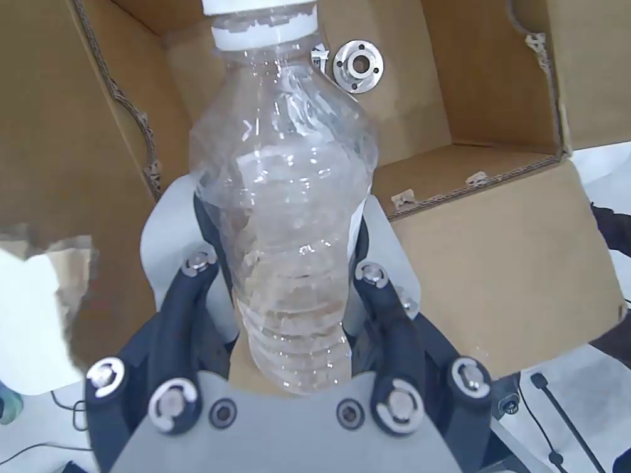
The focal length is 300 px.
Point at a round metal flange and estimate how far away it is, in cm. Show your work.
Pixel: (362, 67)
Opposite edges: (339, 48), (376, 84)
Size in pixels = sqrt((376 - 339)**2 + (84 - 48)**2) = 52 px
Physical size ~ 5.8 cm
Depth = focal length * physical size / size in pixels = 300 * 5.8 / 52 = 33.5 cm
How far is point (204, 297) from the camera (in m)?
0.09
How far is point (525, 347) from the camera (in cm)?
22.5
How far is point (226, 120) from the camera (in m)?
0.09
